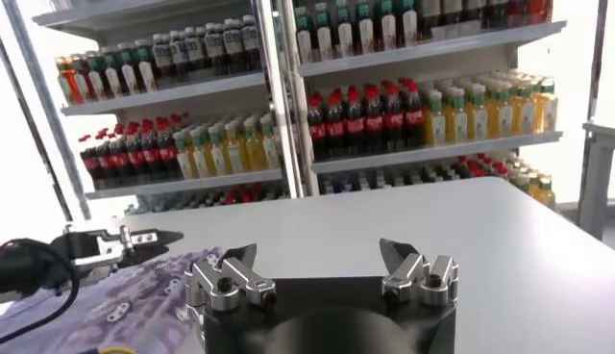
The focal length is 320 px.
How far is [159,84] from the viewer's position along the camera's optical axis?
124.2 cm

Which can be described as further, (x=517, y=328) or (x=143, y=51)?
(x=143, y=51)

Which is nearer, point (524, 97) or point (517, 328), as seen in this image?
point (517, 328)

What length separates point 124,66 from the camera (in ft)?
3.98

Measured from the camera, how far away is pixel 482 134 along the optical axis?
1.11 m

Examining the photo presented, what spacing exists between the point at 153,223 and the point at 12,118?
2.08 metres

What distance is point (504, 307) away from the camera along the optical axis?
1.058 feet

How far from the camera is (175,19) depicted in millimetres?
1395

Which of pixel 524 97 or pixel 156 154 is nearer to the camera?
pixel 524 97

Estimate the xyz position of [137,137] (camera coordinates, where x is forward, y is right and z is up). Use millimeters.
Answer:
(1291, -706, 178)

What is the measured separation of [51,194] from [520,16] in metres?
2.76

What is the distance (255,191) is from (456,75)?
101.5 centimetres

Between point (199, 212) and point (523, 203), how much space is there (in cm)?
62.7

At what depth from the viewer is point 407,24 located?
1073mm

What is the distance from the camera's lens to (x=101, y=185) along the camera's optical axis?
1362mm

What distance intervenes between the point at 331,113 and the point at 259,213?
0.63 metres

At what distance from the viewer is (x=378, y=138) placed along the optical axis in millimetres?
1168

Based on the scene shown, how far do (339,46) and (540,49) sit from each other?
2.760 ft

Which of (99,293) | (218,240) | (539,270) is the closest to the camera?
(539,270)

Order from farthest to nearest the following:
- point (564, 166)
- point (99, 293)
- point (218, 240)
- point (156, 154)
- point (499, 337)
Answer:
point (564, 166)
point (156, 154)
point (218, 240)
point (99, 293)
point (499, 337)

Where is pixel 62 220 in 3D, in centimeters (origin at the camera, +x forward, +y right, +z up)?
(220.1, -173.0, -27.7)

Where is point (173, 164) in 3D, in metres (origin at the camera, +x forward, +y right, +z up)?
(1.293, -0.560, 0.068)

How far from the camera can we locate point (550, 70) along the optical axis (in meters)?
1.31
